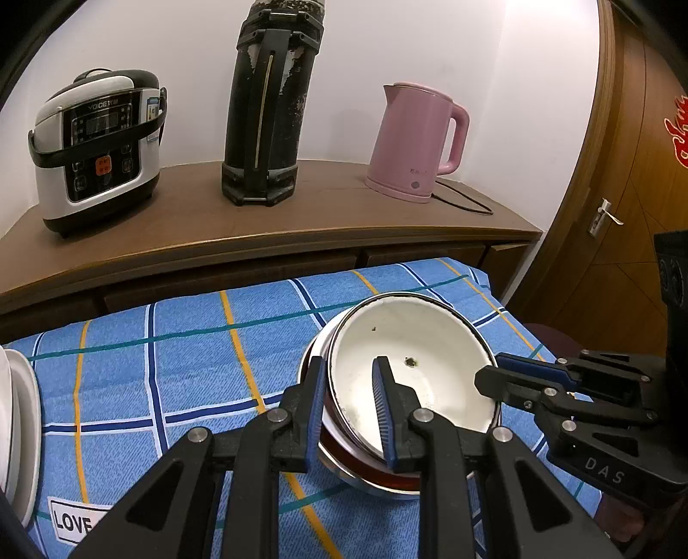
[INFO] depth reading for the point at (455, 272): 38.4 cm.
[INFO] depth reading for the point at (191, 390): 16.4 cm.
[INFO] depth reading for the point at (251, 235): 26.4 cm.
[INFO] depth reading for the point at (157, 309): 21.0 cm.
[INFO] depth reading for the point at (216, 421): 15.3 cm.
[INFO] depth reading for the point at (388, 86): 37.4 cm.
